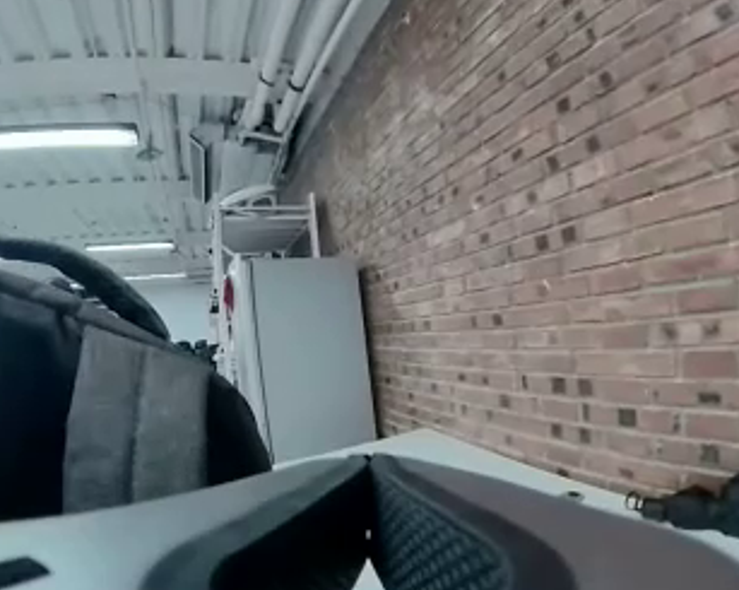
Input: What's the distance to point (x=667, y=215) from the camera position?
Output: Its depth is about 0.55 m.
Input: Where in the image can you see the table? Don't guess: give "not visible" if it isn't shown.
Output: (x=470, y=456)
